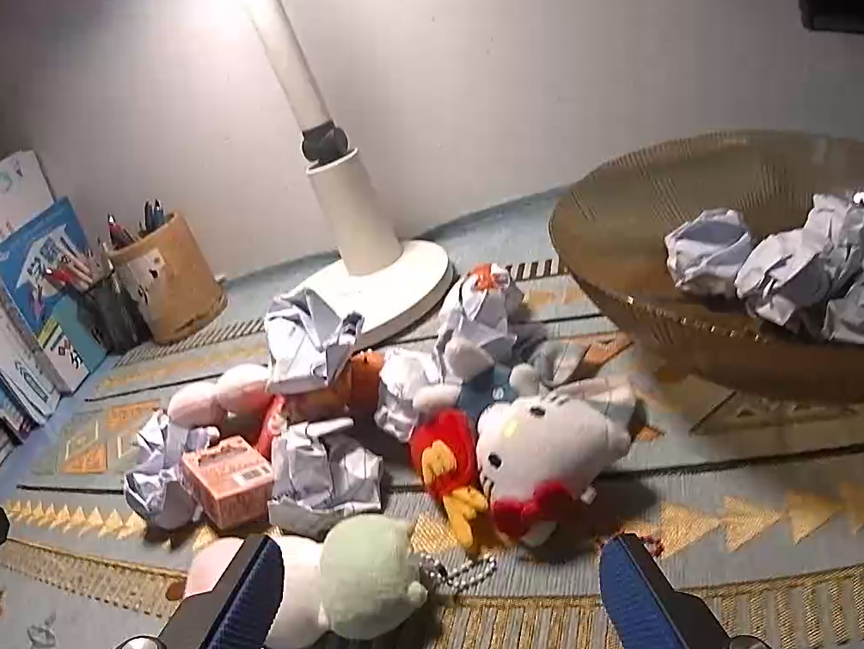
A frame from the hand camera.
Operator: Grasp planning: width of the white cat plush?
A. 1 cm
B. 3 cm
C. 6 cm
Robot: C. 6 cm
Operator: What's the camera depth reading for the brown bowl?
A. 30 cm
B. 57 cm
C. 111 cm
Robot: A. 30 cm
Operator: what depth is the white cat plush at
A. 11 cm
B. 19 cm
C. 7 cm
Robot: B. 19 cm
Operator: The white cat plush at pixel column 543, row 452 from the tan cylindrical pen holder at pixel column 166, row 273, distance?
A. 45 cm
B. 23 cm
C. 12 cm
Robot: A. 45 cm
